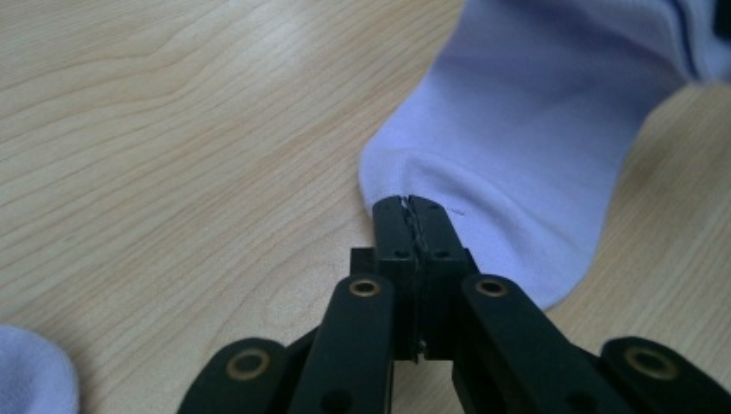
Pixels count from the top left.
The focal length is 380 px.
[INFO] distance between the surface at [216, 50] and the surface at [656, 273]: 0.182 m
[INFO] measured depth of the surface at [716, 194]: 0.137 m
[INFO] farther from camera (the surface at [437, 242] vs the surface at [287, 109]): the surface at [287, 109]
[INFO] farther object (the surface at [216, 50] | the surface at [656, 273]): the surface at [216, 50]
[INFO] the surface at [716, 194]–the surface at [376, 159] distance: 0.127 m
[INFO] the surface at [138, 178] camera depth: 0.124 m
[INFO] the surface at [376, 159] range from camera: 0.125 m
